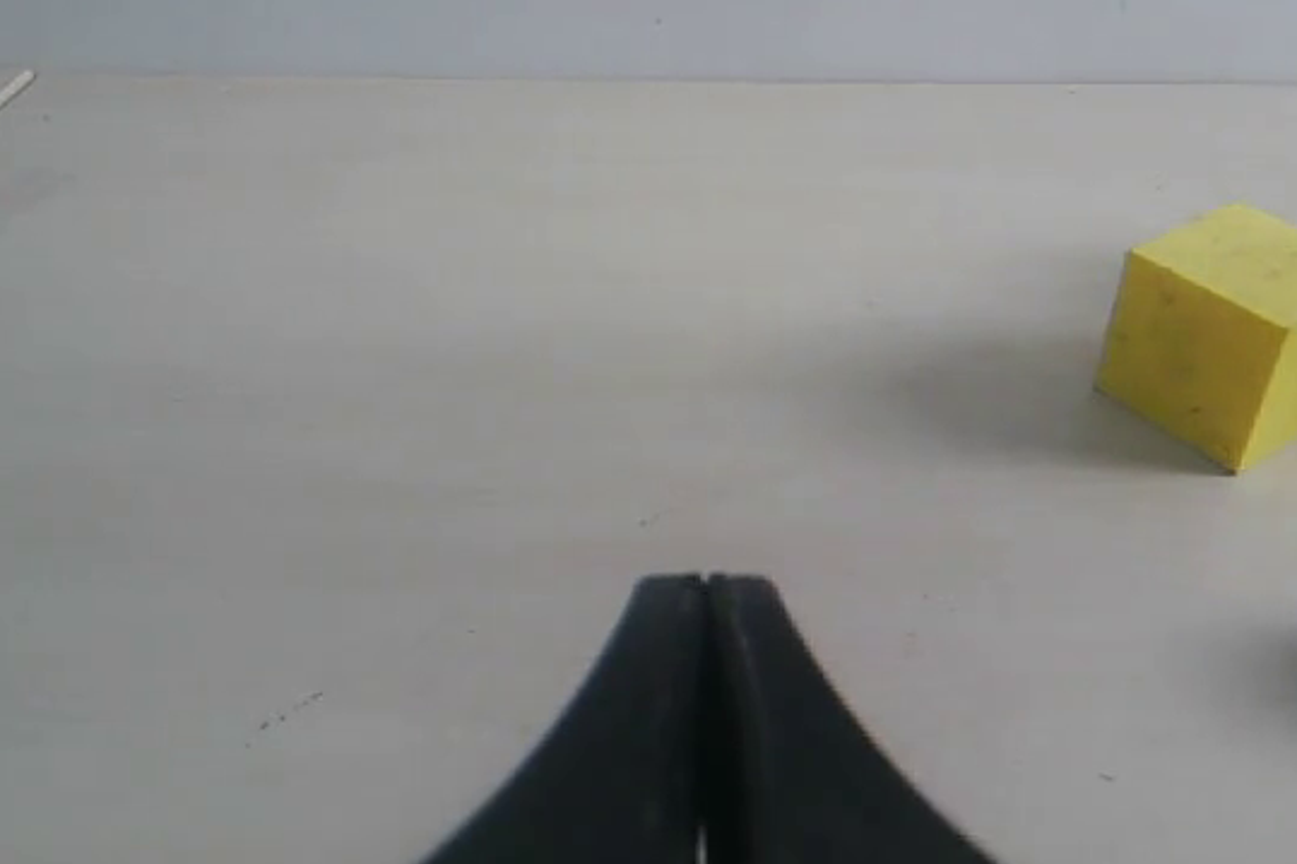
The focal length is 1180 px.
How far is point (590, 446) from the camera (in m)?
0.408
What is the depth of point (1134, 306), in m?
0.407
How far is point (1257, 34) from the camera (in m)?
0.651
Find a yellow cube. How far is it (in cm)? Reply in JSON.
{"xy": [1245, 316], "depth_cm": 37.3}
